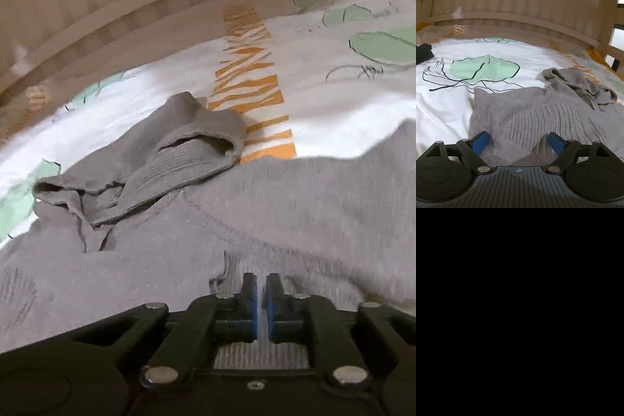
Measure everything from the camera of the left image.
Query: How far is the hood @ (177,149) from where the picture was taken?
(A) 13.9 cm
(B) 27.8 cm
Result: B
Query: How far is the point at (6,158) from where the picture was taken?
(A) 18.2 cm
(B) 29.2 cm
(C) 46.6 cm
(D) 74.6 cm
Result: D
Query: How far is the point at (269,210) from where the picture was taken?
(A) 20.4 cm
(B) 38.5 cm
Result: A
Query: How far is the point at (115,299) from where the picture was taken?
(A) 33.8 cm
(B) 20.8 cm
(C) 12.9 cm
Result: B
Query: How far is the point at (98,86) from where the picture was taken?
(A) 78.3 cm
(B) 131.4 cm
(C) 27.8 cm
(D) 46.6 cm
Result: A
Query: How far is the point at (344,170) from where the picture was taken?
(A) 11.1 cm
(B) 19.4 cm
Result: B
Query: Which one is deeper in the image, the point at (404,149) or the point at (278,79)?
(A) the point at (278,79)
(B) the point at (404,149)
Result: A
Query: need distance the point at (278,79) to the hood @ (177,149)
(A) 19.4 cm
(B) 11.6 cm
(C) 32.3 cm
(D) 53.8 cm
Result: A
